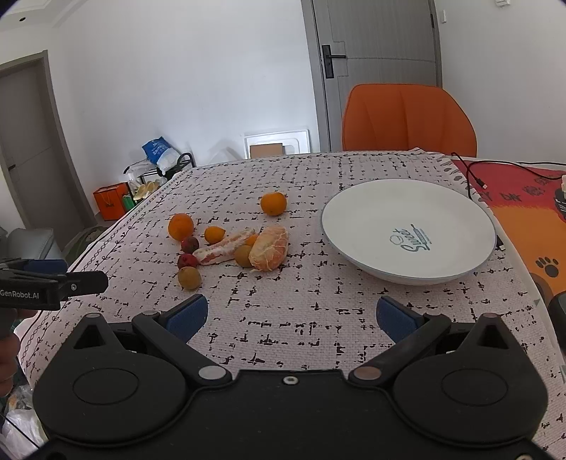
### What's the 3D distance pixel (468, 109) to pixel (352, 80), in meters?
Straight line: 0.755 meters.

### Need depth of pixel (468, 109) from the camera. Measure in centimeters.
Somewhere near 108.5 centimeters.

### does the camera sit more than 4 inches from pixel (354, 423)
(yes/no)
No

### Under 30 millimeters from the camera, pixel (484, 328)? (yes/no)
No

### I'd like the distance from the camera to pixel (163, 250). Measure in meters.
0.355 meters from the camera.

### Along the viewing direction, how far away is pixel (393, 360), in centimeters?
It's 6.0 centimeters away.

